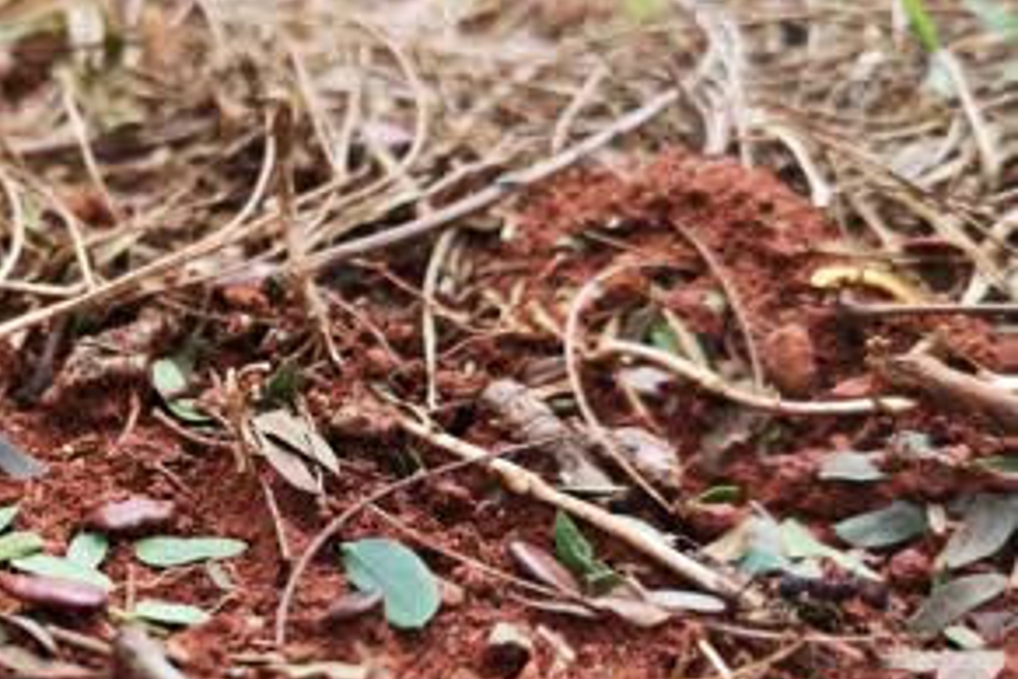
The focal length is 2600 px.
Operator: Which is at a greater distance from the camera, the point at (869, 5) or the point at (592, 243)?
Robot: The point at (869, 5), it's more distant.
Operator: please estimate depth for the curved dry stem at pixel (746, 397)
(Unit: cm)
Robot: It's roughly 33.0 cm from the lens.
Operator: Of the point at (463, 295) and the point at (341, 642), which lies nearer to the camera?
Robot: It looks like the point at (341, 642) is nearer.
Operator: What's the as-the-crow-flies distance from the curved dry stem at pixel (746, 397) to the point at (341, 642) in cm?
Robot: Best guess: 7.1 cm.
